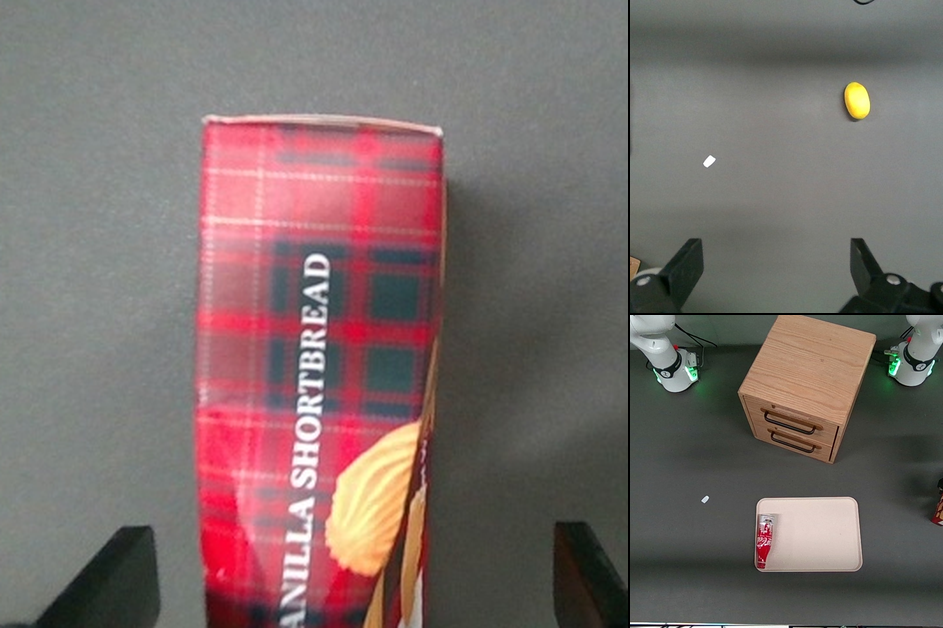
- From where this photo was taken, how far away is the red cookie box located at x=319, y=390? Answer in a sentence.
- The camera depth at the red cookie box located at x=319, y=390 is 10.7 cm.
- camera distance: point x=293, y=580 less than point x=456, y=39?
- Yep.
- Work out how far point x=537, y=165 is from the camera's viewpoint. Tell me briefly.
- The camera depth at point x=537, y=165 is 19.9 cm.
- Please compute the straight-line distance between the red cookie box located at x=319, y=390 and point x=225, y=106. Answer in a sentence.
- The red cookie box located at x=319, y=390 and point x=225, y=106 are 13.4 cm apart.
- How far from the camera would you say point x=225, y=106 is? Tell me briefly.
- The camera's distance to point x=225, y=106 comes out to 21.4 cm.
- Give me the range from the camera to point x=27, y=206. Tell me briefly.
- The distance between the lens and point x=27, y=206 is 22.7 cm.
